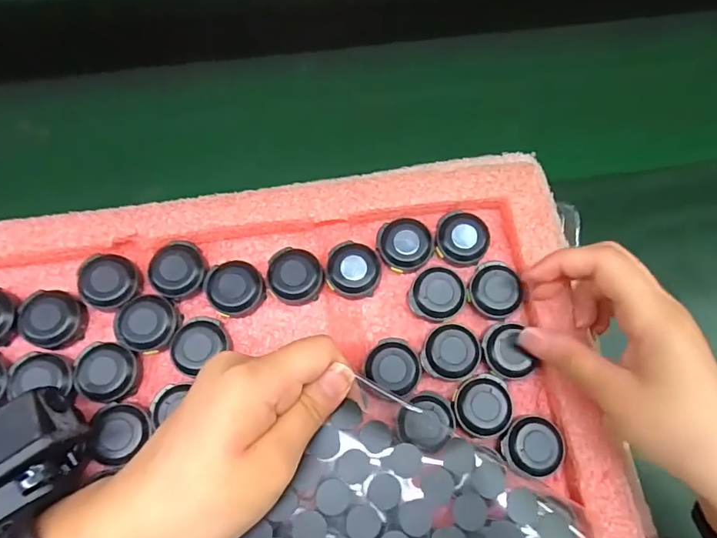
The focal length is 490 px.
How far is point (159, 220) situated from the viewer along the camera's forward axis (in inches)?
10.59

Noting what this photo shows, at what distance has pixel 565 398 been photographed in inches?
9.43

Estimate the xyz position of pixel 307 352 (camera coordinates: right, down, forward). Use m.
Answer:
(-0.021, 0.034, 0.199)

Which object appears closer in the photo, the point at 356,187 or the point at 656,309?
the point at 656,309

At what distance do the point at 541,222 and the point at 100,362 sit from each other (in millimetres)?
239

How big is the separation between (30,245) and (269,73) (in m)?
0.259

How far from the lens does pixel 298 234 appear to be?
279 millimetres

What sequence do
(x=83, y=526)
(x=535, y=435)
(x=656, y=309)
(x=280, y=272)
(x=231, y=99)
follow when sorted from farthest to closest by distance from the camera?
(x=231, y=99)
(x=280, y=272)
(x=535, y=435)
(x=656, y=309)
(x=83, y=526)

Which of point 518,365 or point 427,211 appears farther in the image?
point 427,211

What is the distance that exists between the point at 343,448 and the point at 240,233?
12.9cm

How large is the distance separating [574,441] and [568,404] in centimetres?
1.7

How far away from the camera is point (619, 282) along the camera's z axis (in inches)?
8.28

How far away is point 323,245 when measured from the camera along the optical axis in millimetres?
277

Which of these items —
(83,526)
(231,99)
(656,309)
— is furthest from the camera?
(231,99)

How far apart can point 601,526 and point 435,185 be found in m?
0.188

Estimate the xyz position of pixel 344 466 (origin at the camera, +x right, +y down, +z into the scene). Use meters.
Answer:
(-0.006, 0.084, 0.208)

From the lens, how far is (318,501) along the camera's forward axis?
0.202 metres

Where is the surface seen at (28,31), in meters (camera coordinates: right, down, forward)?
(-0.274, -0.197, 0.428)

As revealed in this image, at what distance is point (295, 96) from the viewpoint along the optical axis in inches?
17.86

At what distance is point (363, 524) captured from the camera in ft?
0.648

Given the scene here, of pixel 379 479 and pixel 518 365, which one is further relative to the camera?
pixel 518 365

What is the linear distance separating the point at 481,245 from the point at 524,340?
5.8 centimetres

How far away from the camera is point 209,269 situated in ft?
0.867
